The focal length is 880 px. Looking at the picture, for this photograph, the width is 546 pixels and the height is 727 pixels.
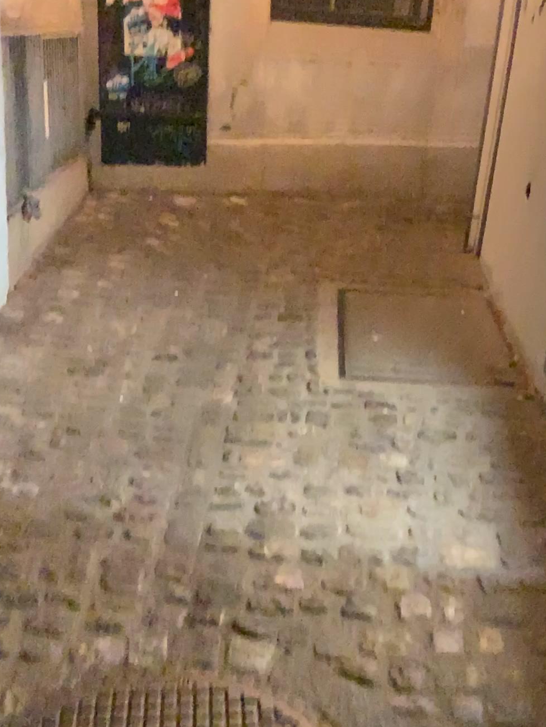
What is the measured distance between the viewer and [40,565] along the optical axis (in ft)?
6.54

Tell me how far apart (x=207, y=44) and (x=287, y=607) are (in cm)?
364

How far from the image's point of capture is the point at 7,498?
2209 millimetres

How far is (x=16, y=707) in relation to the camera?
1.63m

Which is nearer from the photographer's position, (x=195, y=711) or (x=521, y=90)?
(x=195, y=711)

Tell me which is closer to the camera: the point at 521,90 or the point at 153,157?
the point at 521,90

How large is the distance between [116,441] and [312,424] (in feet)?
1.92

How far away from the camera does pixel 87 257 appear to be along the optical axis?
396cm

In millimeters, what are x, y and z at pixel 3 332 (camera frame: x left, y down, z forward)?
(928, -106, 3093)

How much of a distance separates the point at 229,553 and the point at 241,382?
36.1 inches

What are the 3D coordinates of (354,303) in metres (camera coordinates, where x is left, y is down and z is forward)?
(-0.34, -0.25, 3.65)

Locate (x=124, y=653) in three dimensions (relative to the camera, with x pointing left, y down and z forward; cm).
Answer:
(30, 58, 176)

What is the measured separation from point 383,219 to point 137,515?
3.19 metres

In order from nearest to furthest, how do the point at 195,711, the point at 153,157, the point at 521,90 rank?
the point at 195,711, the point at 521,90, the point at 153,157

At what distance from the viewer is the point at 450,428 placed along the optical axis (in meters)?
2.67

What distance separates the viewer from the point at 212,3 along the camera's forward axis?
15.4ft

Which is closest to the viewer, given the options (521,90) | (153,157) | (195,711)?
(195,711)

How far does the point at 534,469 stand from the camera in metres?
2.44

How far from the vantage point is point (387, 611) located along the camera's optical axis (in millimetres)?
1886

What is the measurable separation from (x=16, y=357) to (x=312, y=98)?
279 centimetres

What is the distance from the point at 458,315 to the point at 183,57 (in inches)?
86.9

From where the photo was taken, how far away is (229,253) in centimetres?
422
